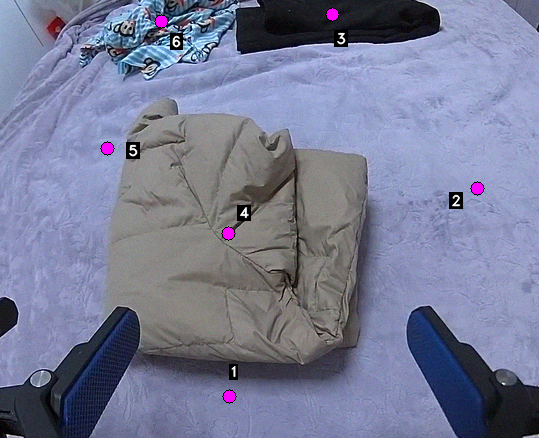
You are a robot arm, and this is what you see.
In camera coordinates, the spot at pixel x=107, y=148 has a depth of 55.9 centimetres.
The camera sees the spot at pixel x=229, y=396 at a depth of 30.0 centimetres.
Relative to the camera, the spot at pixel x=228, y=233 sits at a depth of 30.4 centimetres.
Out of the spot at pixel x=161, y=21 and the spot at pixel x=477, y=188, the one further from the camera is the spot at pixel x=161, y=21.
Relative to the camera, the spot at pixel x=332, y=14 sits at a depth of 63.0 centimetres.
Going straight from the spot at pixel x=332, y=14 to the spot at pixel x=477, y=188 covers 53.3 centimetres.
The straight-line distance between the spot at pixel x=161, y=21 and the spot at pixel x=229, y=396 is 87.4 centimetres.
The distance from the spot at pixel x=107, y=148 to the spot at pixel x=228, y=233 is 40.9 centimetres.
